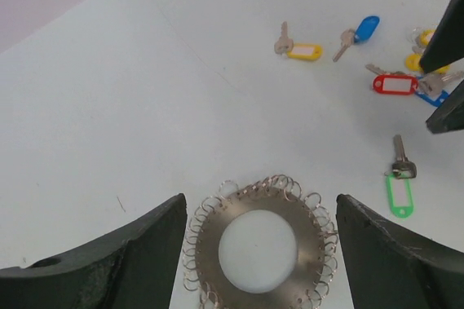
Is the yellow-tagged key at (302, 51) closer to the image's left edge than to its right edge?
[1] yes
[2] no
[2] no
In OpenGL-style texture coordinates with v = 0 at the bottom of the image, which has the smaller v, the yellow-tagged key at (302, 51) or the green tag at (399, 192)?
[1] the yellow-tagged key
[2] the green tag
[2] the green tag
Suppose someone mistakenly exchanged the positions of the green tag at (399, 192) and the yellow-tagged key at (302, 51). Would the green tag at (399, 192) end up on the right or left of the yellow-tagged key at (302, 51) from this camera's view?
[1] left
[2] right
[1] left
